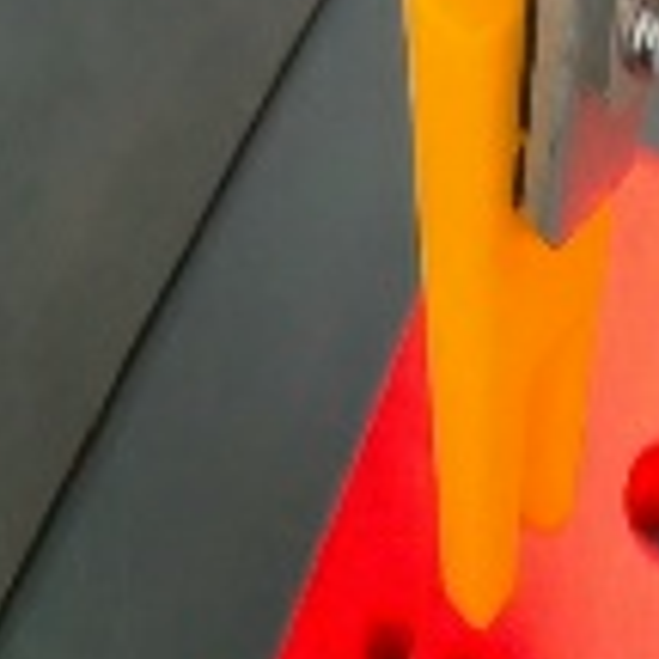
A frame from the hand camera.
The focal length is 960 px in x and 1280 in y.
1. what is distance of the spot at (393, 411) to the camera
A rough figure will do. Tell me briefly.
About 35 centimeters from the camera.
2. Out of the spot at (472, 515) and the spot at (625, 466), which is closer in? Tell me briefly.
The spot at (472, 515), it seems.
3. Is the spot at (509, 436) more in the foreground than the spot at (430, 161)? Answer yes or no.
no
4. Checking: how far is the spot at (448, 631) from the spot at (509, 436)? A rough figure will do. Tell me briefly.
Straight line: 14 centimeters.
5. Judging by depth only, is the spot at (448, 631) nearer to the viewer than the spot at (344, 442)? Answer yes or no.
yes
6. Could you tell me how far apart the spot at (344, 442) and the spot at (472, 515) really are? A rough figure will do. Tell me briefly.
Straight line: 20 centimeters.
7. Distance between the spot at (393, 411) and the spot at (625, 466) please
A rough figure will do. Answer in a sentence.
It's about 8 centimeters.
